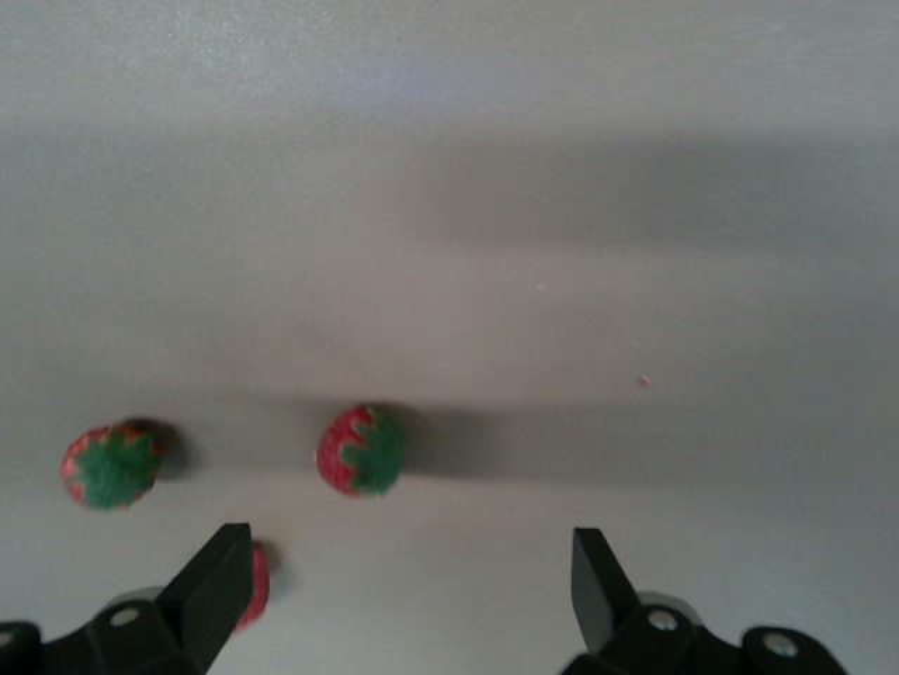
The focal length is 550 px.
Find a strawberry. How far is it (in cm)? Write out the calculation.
Location: (360, 449)
Endpoints: (342, 491), (381, 413)
Size in pixels = sqrt((381 - 342)^2 + (491 - 413)^2) = 87 px
True size ≈ 3.0 cm
Depth = focal length * true size / size in pixels = 550 * 3.0 / 87 = 19.0 cm
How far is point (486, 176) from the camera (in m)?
0.169
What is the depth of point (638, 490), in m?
0.213
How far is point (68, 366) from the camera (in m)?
0.204
